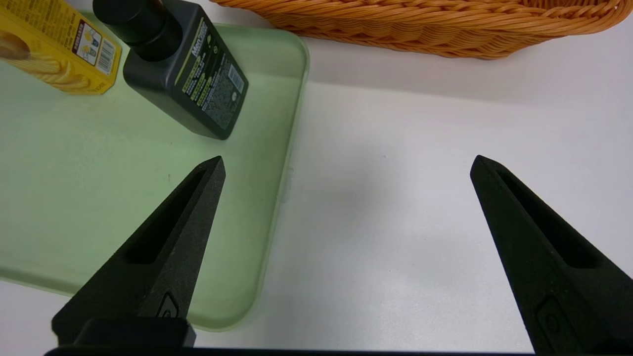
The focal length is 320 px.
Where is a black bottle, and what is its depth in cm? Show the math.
Position in the image: (183, 72)
Edges: (132, 87), (217, 32)
Size in pixels = √((217 − 132)² + (87 − 32)²) = 101 px
Physical size ≈ 7.0 cm
Distance from the camera = focal length × physical size ÷ size in pixels = 320 × 7.0 ÷ 101 = 22.2 cm
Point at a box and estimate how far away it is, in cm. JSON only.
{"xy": [53, 45], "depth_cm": 25.5}
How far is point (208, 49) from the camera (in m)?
0.224
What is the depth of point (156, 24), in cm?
17.8
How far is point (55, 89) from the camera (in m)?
0.325
